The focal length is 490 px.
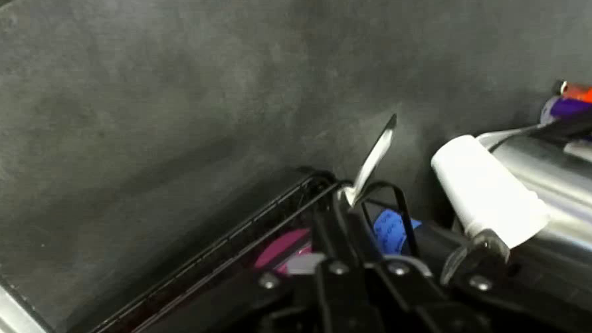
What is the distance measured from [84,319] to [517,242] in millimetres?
419

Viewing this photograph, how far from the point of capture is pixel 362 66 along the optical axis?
49.2 cm

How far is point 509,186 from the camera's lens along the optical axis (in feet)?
1.73

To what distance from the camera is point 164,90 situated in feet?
1.27

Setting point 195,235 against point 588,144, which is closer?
point 195,235

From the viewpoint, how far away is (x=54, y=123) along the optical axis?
0.35 meters

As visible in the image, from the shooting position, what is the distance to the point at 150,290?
1.276ft

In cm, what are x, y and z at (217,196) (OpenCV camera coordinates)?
(-7.3, 2.8, 44.5)

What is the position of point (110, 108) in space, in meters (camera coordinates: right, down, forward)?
(-0.143, -0.045, 0.368)

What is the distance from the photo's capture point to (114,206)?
1.285 ft

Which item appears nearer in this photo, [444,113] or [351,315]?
[351,315]

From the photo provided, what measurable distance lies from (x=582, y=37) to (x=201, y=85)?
534mm

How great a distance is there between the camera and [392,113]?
53.4 cm

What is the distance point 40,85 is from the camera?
13.20 inches

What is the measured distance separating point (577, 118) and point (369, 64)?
0.902 ft

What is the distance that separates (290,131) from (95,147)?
18.2 centimetres

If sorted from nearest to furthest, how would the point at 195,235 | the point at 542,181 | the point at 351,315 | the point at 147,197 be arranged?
the point at 351,315 → the point at 147,197 → the point at 195,235 → the point at 542,181
